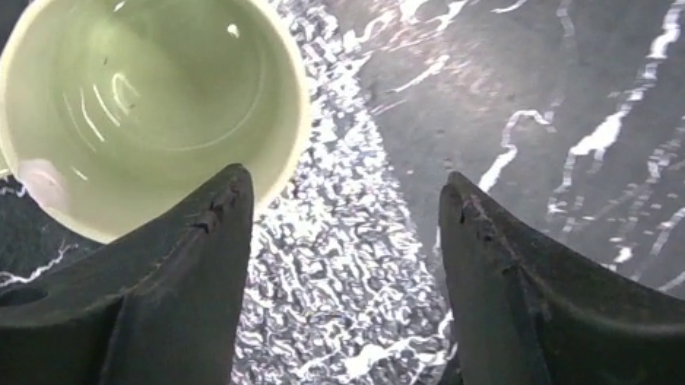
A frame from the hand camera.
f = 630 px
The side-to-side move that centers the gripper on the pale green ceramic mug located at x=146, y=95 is 3.0 inches to the left.
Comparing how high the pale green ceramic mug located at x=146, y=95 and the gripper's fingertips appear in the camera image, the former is higher.
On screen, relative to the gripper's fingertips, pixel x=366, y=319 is lower.
